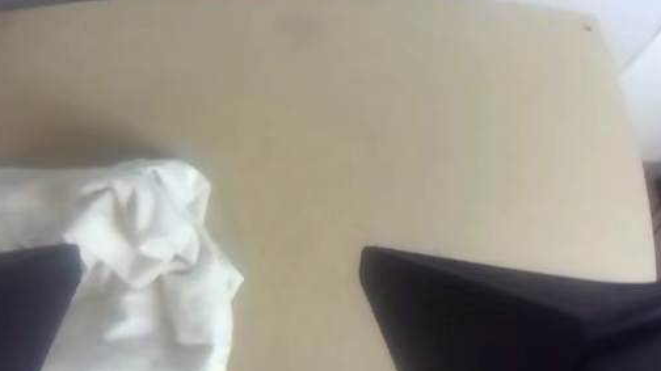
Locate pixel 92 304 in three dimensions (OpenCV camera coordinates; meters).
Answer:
(-0.138, 0.075, 0.237)

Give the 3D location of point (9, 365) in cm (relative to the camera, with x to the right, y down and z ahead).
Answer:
(-5.7, 3.6, 6.4)

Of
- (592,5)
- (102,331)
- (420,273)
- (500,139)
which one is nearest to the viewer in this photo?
(420,273)

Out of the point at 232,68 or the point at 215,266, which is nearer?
the point at 215,266

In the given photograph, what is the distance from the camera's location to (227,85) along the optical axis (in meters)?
0.33

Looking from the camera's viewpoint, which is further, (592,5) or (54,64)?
(592,5)

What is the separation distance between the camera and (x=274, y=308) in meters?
0.29

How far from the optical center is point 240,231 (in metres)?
0.30

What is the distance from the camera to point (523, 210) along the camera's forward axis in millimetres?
319

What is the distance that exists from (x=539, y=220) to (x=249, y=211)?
0.709ft

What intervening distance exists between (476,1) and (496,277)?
1.196 ft

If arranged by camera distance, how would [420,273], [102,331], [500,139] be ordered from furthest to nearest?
[500,139], [102,331], [420,273]

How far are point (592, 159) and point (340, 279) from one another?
234 millimetres

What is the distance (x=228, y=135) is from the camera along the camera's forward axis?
12.53 inches

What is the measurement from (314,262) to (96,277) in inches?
5.48

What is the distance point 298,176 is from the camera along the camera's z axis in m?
0.31

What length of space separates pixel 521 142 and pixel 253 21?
0.24 metres

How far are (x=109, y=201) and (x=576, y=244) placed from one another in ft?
1.09

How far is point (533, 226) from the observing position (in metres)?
0.32

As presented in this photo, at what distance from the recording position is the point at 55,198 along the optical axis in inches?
9.82

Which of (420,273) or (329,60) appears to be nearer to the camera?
(420,273)

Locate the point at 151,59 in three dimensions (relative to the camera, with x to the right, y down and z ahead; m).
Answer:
(-0.142, -0.102, 0.332)

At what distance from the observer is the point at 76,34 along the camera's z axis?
335 mm
